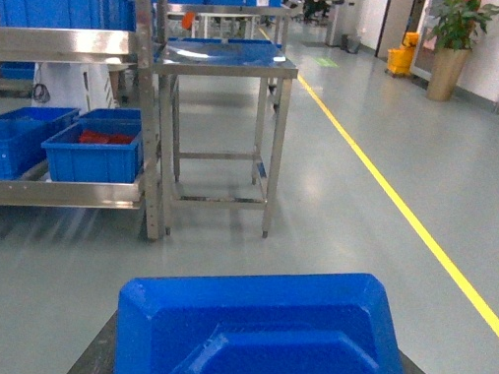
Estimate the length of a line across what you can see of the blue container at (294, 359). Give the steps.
Actual span ≈ 4.8 cm
Opposite edges: (115, 359), (400, 359)
Span in pixels = 400 - 115 = 285 px
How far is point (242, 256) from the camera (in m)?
1.818
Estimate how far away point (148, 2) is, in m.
1.337
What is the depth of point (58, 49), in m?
1.285
